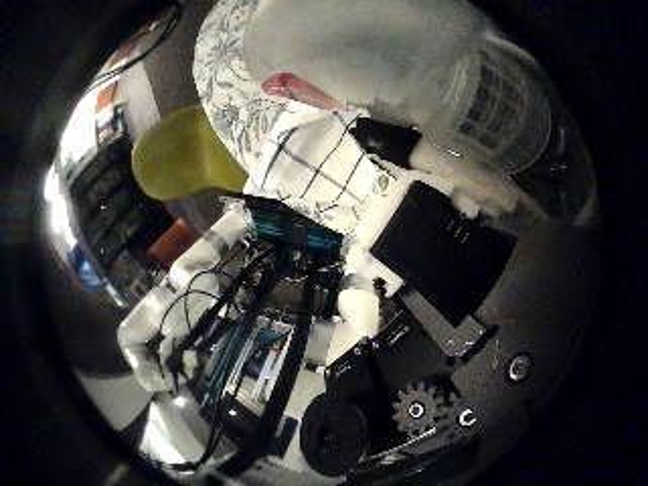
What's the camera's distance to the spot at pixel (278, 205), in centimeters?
45.4 cm.
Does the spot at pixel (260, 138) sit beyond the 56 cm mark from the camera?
No.
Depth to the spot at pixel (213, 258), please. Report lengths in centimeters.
39.5 cm.
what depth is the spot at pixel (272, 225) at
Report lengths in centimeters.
51.2 cm.
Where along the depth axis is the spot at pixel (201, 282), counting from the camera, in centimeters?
31.4 cm.
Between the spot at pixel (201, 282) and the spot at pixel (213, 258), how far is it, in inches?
3.9 in.
